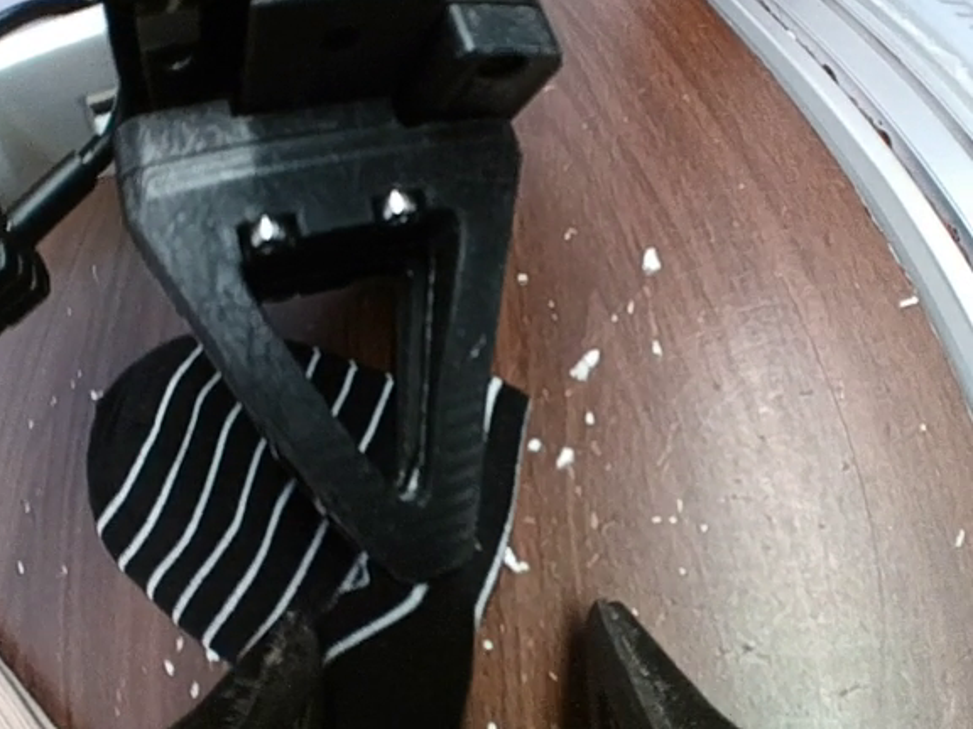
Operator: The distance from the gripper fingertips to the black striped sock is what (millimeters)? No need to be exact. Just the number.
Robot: 71
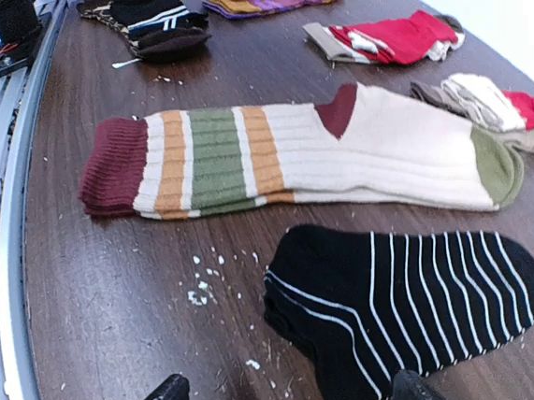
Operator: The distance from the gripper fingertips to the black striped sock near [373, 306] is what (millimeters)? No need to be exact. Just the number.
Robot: 74
